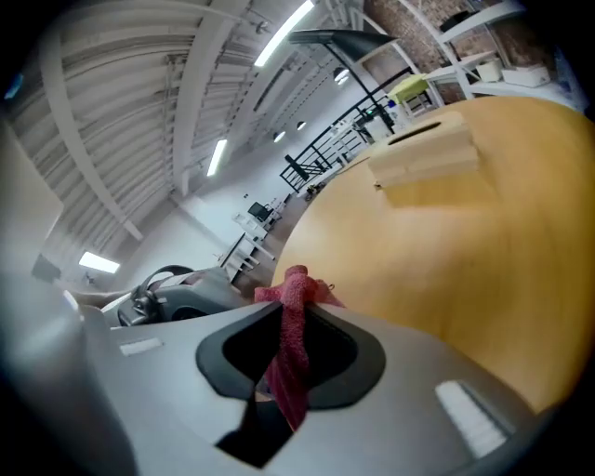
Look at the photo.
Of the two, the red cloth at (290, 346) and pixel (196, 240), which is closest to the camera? red cloth at (290, 346)
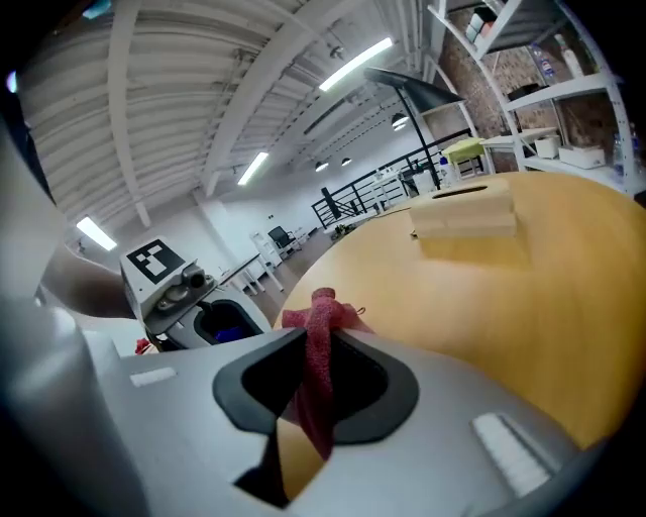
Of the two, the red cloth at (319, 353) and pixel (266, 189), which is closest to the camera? red cloth at (319, 353)
